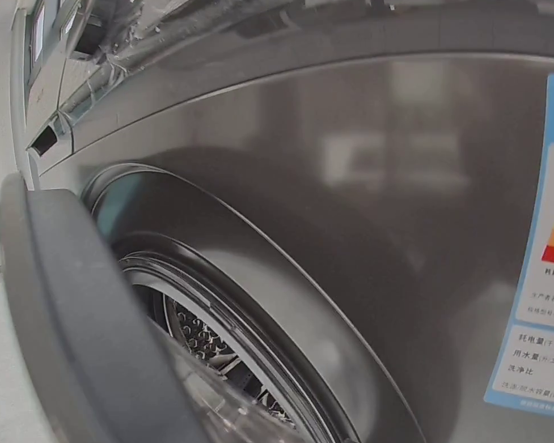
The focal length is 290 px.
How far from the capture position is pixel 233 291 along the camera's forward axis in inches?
6.43

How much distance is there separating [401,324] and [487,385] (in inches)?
1.63

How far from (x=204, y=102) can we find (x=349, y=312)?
10.7cm

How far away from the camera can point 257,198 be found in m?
0.125

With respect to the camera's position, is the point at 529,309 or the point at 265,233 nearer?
the point at 529,309

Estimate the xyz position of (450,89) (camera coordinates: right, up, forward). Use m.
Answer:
(0.045, 0.039, 0.072)

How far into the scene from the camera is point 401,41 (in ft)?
0.248

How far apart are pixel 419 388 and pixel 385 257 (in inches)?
2.29

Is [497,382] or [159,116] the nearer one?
[497,382]

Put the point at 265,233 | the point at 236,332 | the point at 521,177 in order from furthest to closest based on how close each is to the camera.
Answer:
the point at 236,332 > the point at 265,233 > the point at 521,177

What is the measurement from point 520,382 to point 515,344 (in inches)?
0.68

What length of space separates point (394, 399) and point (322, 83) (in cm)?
12.8

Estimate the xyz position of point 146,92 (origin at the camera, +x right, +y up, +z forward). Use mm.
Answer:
(-68, 68, 150)

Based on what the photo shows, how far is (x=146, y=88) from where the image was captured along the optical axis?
14.9cm

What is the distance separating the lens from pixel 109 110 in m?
0.178

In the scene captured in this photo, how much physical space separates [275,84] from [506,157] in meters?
0.079

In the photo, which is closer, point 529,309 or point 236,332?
point 529,309

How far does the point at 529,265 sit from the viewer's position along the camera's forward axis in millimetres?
65

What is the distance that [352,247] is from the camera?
0.335 feet

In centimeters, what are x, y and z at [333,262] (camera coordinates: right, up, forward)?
(2.1, -1.5, 10.9)

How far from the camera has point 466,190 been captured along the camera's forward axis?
7.4 centimetres

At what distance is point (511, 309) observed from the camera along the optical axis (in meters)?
0.070

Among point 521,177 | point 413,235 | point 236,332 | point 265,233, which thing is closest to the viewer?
point 521,177
